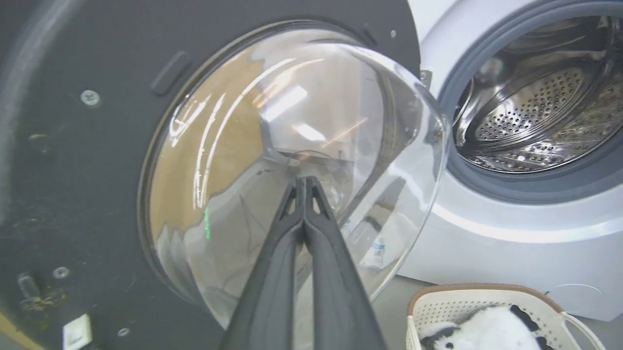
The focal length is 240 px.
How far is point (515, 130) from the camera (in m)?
0.653
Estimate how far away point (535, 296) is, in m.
0.441
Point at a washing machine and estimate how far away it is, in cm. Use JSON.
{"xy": [522, 60], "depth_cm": 59.3}
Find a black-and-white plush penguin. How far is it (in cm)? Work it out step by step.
Position in the image: (498, 328)
Edge pixels: (426, 327), (538, 327)
Size in pixels = 538 - 426 = 112 px
True size ~ 20.5 cm
Depth = focal length * true size / size in pixels = 240 * 20.5 / 112 = 43.9 cm
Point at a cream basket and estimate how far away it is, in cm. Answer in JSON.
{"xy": [442, 303], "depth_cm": 48.7}
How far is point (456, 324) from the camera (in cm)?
49.0
